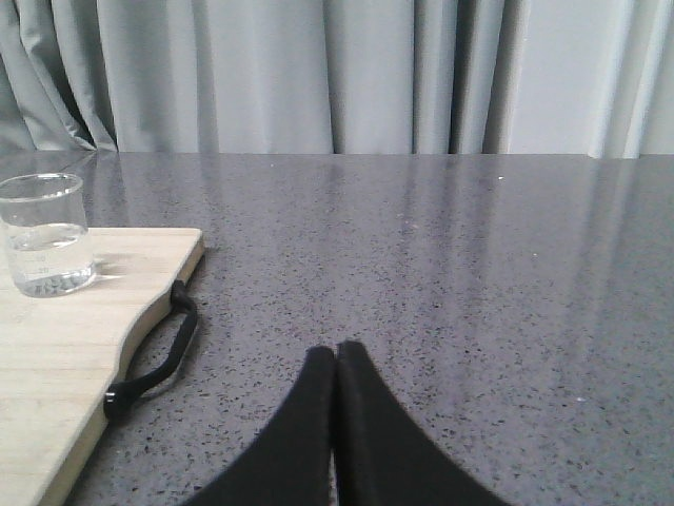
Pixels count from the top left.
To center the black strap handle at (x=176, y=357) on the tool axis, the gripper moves 3 inches left and 3 inches down.
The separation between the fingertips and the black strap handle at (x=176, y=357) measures 7 inches.
